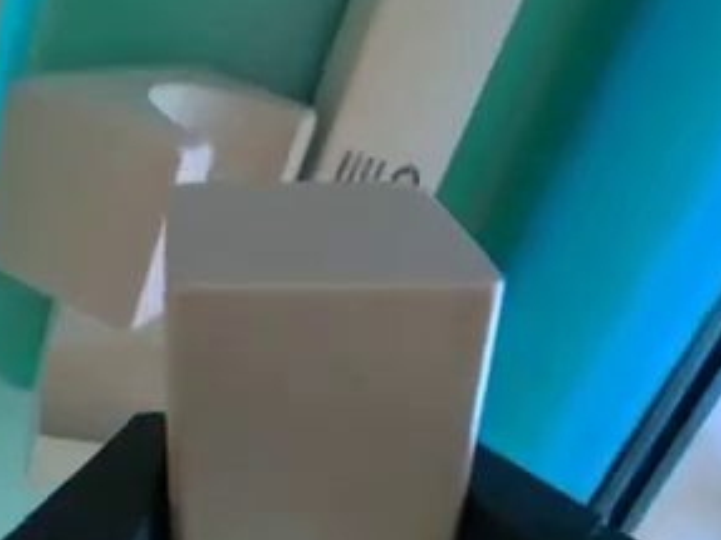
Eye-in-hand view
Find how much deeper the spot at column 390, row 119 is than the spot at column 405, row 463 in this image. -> around 104 mm
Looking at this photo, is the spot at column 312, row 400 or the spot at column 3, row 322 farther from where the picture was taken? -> the spot at column 3, row 322
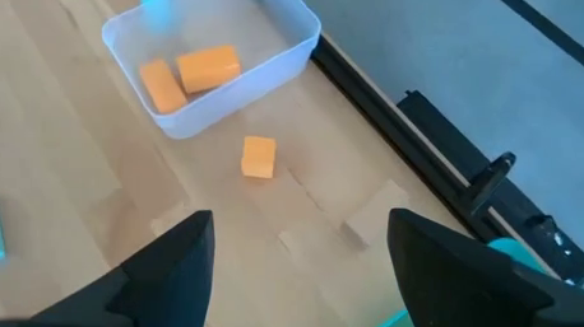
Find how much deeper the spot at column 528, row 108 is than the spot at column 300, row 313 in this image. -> around 1050 mm
